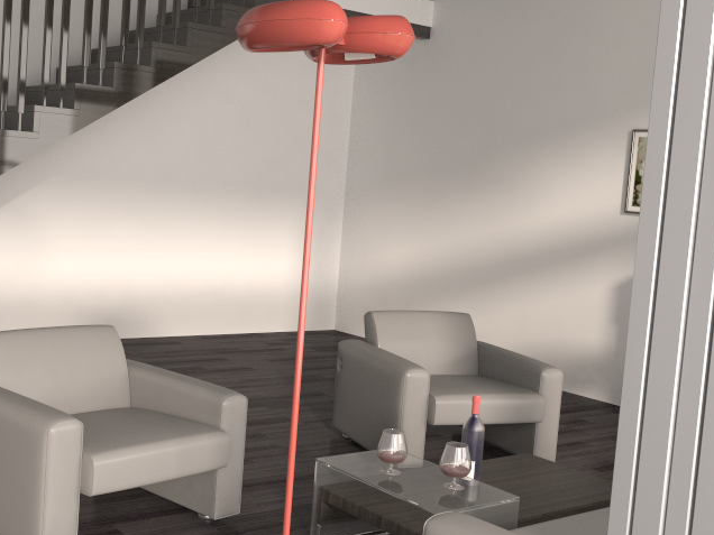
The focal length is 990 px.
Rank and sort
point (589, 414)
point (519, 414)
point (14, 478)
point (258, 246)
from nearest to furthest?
1. point (14, 478)
2. point (519, 414)
3. point (589, 414)
4. point (258, 246)

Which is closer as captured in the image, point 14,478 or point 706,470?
point 706,470

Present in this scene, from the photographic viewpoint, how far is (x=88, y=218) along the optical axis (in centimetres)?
777

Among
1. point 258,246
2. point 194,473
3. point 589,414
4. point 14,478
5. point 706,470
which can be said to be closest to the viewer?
point 706,470

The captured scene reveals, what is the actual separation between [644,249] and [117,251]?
7.11 metres

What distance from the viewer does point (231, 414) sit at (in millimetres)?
3964

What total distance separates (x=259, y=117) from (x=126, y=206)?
59.0 inches

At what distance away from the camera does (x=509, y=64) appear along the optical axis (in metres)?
7.85

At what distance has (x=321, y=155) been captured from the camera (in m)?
9.18

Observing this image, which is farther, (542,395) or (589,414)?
(589,414)

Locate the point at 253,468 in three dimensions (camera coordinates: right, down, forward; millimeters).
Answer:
(-506, 977, 4825)

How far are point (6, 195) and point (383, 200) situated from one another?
331 centimetres

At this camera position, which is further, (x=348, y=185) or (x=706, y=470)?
(x=348, y=185)

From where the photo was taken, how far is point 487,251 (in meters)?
8.02

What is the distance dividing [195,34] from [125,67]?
0.63 meters

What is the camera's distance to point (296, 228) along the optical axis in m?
9.09

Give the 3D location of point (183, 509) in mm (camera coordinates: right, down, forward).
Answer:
(-728, 1017, 4152)

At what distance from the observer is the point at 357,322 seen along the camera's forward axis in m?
9.25

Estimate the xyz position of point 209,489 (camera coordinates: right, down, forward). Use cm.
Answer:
(-59, 89, 399)

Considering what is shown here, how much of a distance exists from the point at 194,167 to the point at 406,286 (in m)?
2.11

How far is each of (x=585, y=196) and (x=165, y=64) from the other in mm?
3160

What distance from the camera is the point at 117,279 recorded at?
8000 millimetres

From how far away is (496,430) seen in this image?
5.55 metres
